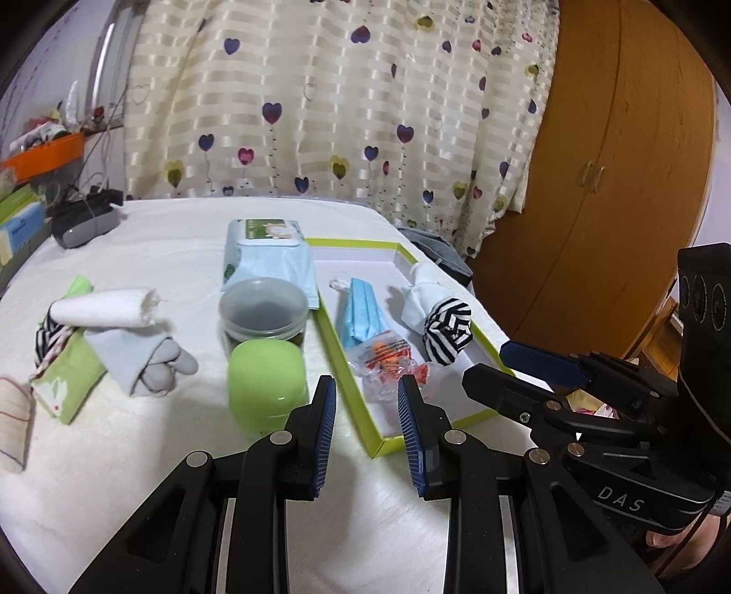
[INFO] depth reading for point (213, 436): 16.4cm
[INFO] point (362, 88) distance from lens: 60.2cm
[INFO] measured depth of point (435, 338): 25.7cm
